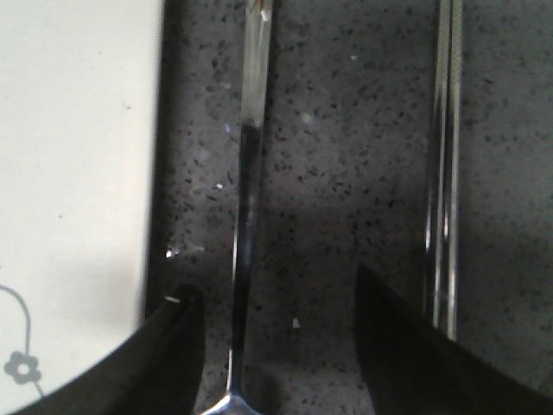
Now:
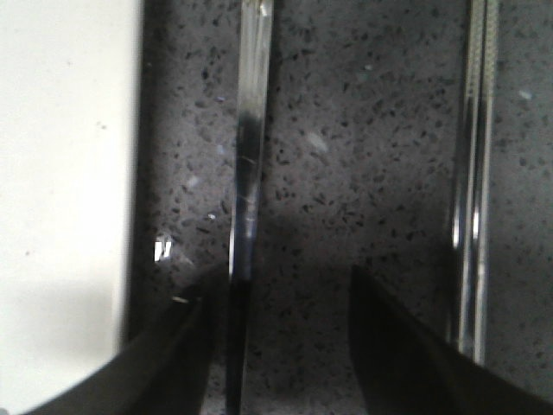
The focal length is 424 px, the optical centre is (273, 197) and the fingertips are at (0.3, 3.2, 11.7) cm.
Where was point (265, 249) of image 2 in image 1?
[265, 214]
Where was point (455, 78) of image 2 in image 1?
[427, 66]
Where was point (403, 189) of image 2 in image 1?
[385, 162]
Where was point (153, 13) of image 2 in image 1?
[171, 11]
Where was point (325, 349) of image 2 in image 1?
[317, 304]
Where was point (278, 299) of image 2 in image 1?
[277, 258]
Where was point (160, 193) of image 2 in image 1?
[175, 165]
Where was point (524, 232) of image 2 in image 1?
[491, 200]
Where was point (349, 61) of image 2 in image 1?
[337, 52]
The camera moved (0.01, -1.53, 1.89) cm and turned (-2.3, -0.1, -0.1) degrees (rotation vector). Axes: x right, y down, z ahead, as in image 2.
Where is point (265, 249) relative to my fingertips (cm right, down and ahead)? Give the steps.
Match in image 1: (265, 214)
Lens distortion: small
With the camera's turn undone = (265, 214) rotated by (2.3, 0.1, 0.1) degrees = (266, 197)
Shift in y = 197 - 249 = -52 px
Pixels from centre = 197 - 197 = 0 px
Depth = (focal length * move down - pixels from centre * move ahead) / shift = (424 * (-1.53) - 0 * 1.89) / (-52) = (-648.72 - 0) / (-52) = -648.72 / (-52) = 12.5 cm
Right of the camera = (x - centre x) * depth / focal length = (265 - 273) * 12.5 / 424 = -0.2 cm
Down from the camera = (y - centre y) * depth / focal length = (249 - 197) * 12.5 / 424 = 1.5 cm
From the fingertips = (right, down, depth) - fingertips = (-0.2, 1.5, 12.5) - (0.3, 3.2, 11.7) = (-0.5, -1.7, 0.8) cm
Between the fingers? maybe
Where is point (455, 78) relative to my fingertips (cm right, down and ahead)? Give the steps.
Match in image 1: (427, 66)
Lens distortion: small
With the camera's turn undone = (427, 66) rotated by (2.3, 0.1, 0.1) degrees = (430, 47)
Shift in y = 47 - 78 = -31 px
Pixels from centre = 47 - 197 = -150 px
Depth = (focal length * move down - pixels from centre * move ahead) / shift = (424 * (-1.53) - (-150) * 1.89) / (-31) = (-648.72 - (-283.5)) / (-31) = -365.22 / (-31) = 11.8 cm
Right of the camera = (x - centre x) * depth / focal length = (455 - 273) * 11.8 / 424 = 5.1 cm
Down from the camera = (y - centre y) * depth / focal length = (78 - 197) * 11.8 / 424 = -3.3 cm
From the fingertips = (right, down, depth) - fingertips = (5.1, -3.3, 11.8) - (0.3, 3.2, 11.7) = (4.8, -6.5, 0.1) cm
Between the fingers? no
